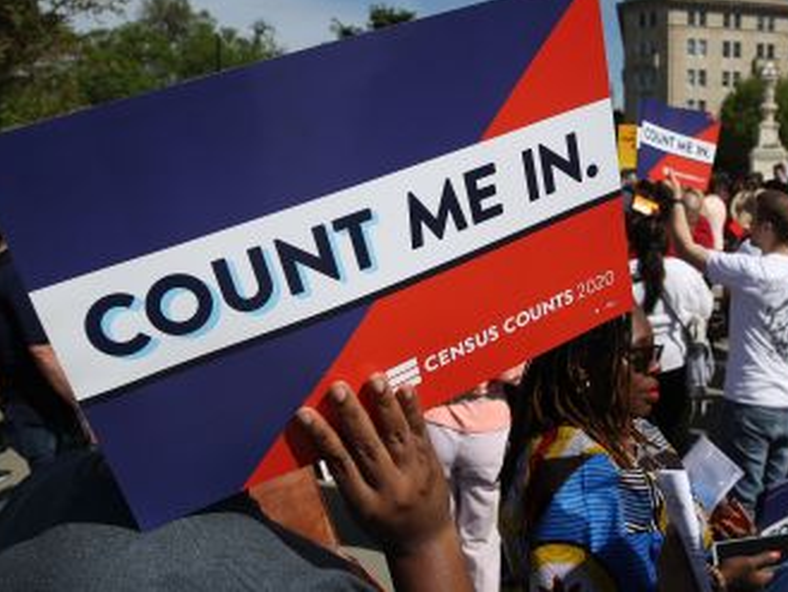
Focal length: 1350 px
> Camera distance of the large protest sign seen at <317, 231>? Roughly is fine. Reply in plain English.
Somewhere near 1.4m.
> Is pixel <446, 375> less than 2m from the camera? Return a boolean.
True
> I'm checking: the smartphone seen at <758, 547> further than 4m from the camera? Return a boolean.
False
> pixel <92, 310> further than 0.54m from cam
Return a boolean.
True
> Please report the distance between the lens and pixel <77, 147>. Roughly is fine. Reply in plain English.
It's roughly 1.3m from the lens.
